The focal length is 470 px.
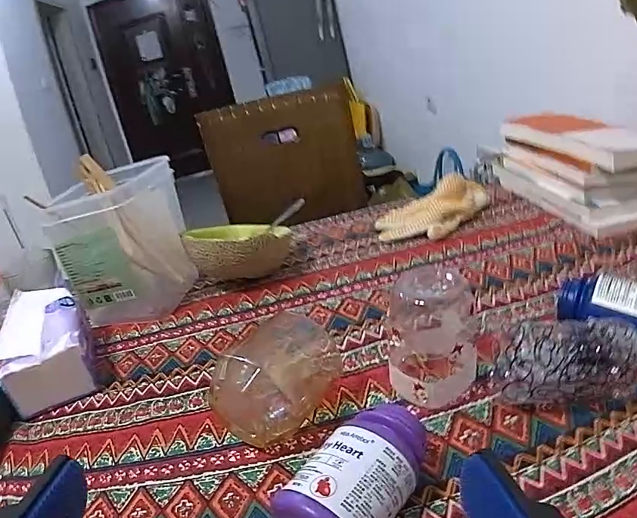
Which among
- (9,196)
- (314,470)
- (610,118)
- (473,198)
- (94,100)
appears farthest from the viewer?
(94,100)

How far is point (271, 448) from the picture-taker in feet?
1.089

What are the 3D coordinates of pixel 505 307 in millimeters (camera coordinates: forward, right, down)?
(444, 190, 43)

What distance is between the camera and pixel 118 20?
3.908m

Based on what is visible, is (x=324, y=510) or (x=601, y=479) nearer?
(x=324, y=510)

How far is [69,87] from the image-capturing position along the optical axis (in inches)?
125.30

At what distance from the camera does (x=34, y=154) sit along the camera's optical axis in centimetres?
226.9

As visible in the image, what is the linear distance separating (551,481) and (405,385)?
133 mm

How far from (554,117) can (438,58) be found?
44.86 inches

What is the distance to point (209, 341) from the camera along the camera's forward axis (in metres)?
0.483

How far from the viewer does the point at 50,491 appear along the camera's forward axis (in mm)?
81

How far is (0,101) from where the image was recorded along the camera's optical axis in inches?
82.24

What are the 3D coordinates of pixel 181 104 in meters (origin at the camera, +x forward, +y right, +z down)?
(4.399, -1.331, -1.591)

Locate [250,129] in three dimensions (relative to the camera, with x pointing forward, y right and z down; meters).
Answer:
(1.160, -0.169, -0.335)

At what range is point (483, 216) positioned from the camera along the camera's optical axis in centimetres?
65.7

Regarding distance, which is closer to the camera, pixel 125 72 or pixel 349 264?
pixel 349 264

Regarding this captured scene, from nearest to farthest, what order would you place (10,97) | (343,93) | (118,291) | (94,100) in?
(118,291)
(343,93)
(10,97)
(94,100)

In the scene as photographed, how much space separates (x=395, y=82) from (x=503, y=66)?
1.007 metres

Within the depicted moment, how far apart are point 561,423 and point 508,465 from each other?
0.196ft

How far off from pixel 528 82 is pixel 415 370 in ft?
4.001

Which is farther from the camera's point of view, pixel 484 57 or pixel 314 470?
pixel 484 57

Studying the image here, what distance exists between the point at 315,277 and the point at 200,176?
13.156 feet

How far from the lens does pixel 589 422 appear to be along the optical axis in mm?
292
